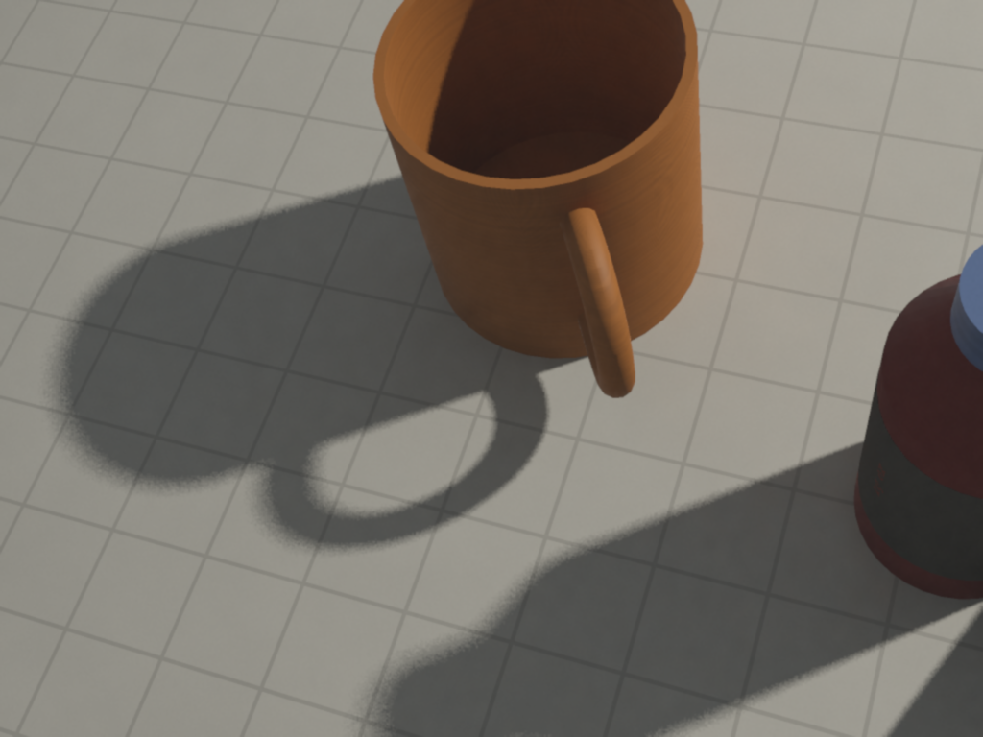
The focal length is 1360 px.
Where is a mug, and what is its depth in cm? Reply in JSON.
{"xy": [544, 123], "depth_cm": 44.7}
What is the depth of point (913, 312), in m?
0.312
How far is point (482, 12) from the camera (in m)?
0.397
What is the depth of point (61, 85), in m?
0.502
